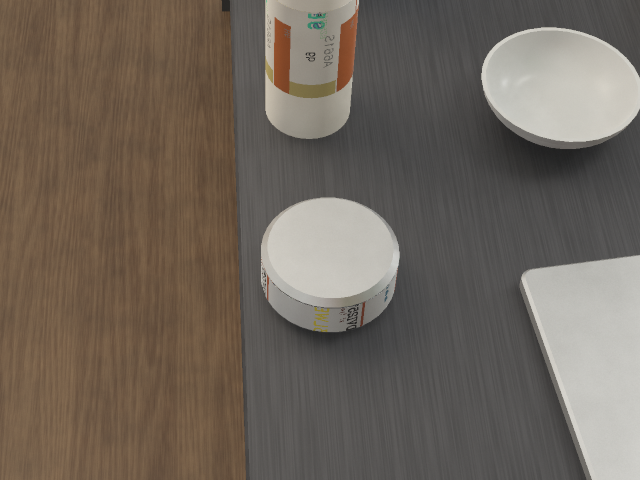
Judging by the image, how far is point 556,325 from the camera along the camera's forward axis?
0.734m

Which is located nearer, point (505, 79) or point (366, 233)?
point (366, 233)

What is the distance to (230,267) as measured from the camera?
1.736 m

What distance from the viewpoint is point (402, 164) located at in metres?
0.826

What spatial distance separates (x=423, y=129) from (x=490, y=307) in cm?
15.5

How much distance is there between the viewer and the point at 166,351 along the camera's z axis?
1.644 m

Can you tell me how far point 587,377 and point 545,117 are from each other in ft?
0.718

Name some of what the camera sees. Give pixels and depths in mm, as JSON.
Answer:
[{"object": "can", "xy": [329, 264], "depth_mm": 727}]

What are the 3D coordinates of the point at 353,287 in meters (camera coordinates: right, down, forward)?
(0.020, 0.028, 0.718)

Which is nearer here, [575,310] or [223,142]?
[575,310]

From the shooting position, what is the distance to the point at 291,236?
0.739 metres

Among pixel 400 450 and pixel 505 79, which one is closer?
pixel 400 450

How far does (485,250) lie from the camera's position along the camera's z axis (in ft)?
2.569

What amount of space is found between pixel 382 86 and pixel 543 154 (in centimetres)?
12.6

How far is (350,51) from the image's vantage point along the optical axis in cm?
79.3

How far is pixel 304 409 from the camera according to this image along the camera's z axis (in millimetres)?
706

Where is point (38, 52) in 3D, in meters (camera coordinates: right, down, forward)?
(-0.464, -0.309, 1.991)

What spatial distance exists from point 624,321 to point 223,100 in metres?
1.279
